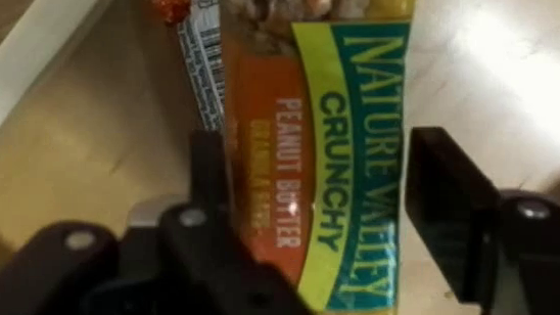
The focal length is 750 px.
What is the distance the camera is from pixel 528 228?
0.13m

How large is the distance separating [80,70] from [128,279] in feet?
0.56

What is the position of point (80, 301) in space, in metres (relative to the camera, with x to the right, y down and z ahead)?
(-0.030, 0.021, 0.109)

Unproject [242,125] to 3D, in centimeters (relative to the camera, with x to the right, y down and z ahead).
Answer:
(-0.8, -0.7, 15.9)

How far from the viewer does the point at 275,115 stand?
15.8cm

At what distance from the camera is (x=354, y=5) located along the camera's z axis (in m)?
0.15

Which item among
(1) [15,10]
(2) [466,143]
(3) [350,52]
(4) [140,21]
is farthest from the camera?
(1) [15,10]

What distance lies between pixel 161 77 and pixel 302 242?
12.7 cm

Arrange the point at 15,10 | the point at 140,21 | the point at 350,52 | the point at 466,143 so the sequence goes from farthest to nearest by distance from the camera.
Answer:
the point at 15,10, the point at 466,143, the point at 140,21, the point at 350,52

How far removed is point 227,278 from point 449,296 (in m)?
0.22

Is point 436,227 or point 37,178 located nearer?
point 436,227

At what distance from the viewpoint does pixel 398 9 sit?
15.4cm

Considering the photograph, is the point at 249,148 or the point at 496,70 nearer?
the point at 249,148

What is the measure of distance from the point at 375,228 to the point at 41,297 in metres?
0.08

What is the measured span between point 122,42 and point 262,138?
0.13 metres

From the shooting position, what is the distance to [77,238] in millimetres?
117

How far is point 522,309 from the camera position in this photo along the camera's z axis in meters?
0.10

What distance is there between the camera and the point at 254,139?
0.523 ft

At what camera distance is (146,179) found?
0.28 meters

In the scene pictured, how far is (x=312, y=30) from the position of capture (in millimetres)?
153

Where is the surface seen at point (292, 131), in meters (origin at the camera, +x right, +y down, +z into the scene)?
(0.002, -0.006, 0.159)

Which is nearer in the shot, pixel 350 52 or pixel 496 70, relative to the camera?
pixel 350 52

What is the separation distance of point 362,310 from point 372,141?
39 mm
